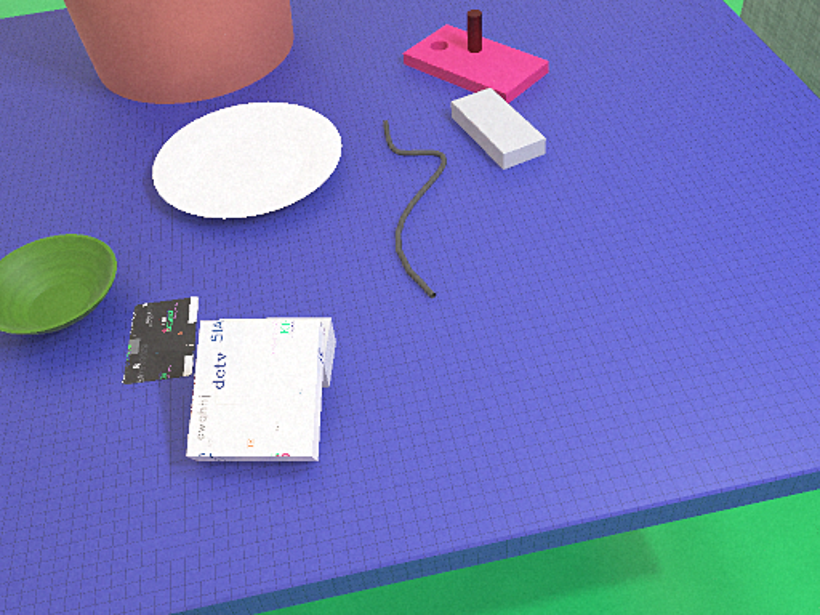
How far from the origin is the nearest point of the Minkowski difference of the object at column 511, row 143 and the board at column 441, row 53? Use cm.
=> About 0.7 centimetres.
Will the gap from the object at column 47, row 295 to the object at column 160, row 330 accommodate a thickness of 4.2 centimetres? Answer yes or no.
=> No.
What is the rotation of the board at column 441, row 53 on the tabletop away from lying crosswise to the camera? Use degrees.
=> About 41 degrees.
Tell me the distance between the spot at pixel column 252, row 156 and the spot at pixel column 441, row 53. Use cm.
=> About 24.7 centimetres.
